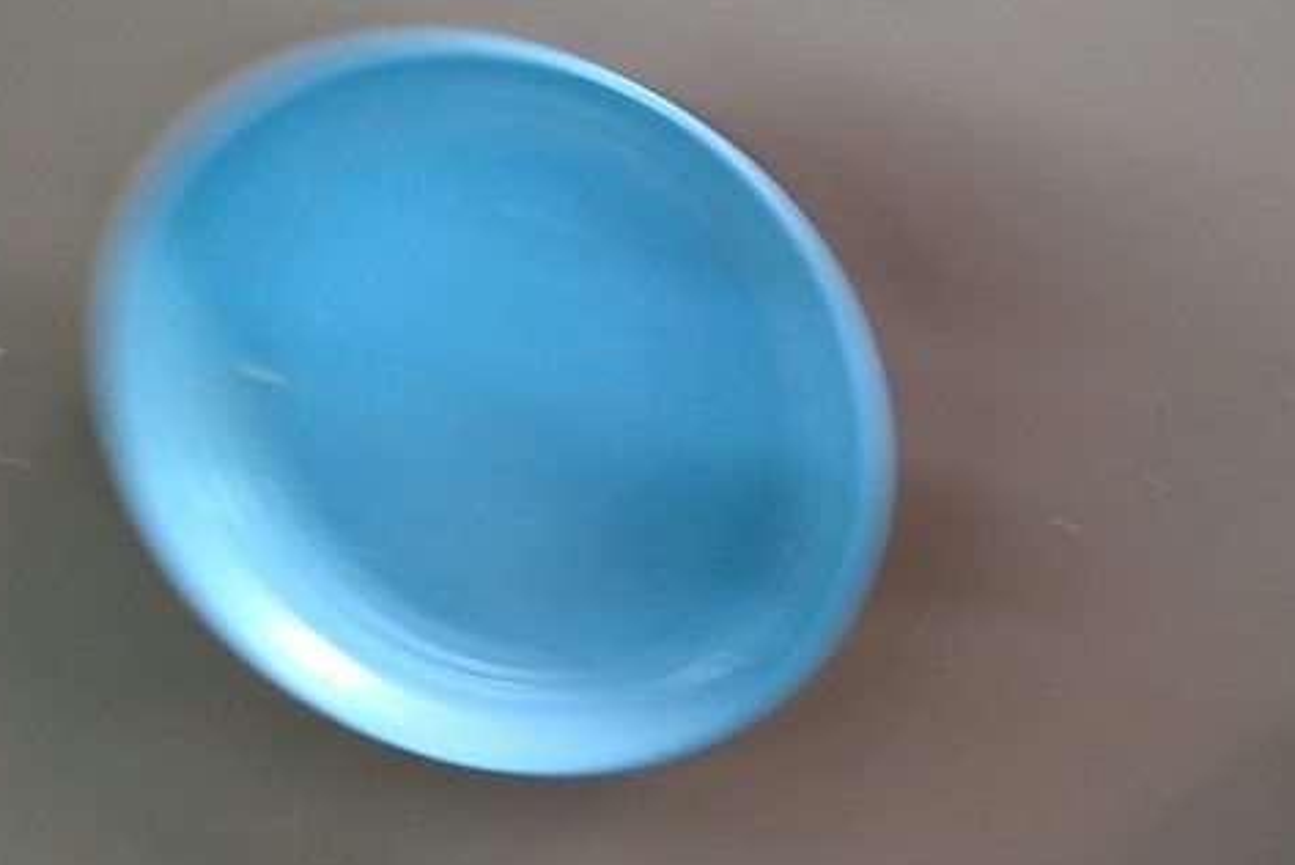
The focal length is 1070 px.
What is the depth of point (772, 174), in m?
0.262
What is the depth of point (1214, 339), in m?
0.276
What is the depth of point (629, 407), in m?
0.282
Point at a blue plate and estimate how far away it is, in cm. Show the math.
Position in the image: (497, 402)
Endpoints: (126, 196), (855, 613)
Apparent size = sqrt((855 - 126)**2 + (613 - 196)**2) = 840 px
Actual size ~ 21.8 cm
Depth = focal length * actual size / apparent size = 1070 * 21.8 / 840 = 27.8 cm
